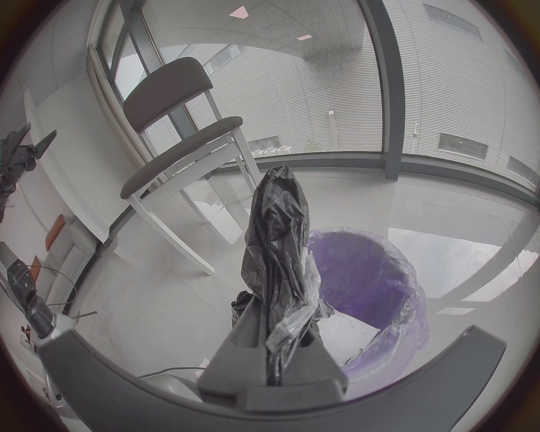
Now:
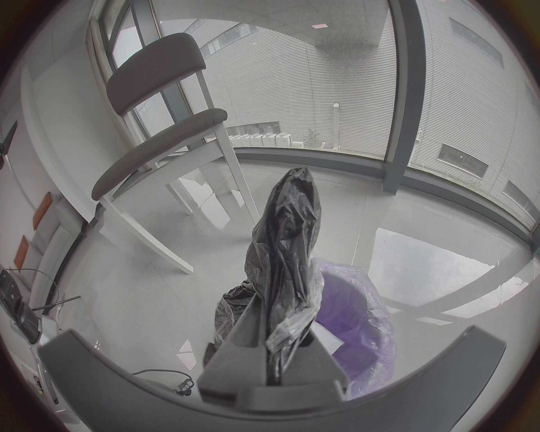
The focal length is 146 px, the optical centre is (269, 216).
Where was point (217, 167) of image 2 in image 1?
[226, 180]
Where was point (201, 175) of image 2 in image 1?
[211, 189]
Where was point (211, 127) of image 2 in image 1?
[230, 130]
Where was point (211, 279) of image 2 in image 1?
[232, 277]
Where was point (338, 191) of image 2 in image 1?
[343, 186]
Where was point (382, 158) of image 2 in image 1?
[379, 150]
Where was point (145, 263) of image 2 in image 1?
[164, 272]
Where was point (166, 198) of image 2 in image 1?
[180, 213]
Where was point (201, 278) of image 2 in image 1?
[223, 278]
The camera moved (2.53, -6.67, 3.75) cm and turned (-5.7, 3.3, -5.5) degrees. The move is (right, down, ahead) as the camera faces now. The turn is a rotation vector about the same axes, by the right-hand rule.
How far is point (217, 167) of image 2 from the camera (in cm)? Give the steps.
In image 1: (226, 180)
Lens distortion: small
Without the rotation = (226, 180) rotated by (5.7, -3.3, 5.5) degrees = (220, 159)
Shift in y = 159 − 167 = -8 px, too small to triangulate
Depth ≈ 104.0 cm
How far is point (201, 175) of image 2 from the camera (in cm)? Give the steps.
In image 1: (211, 189)
Lens distortion: small
Without the rotation = (211, 189) rotated by (5.7, -3.3, 5.5) degrees = (203, 167)
Shift in y = 167 − 175 = -8 px, too small to triangulate
Depth ≈ 102.7 cm
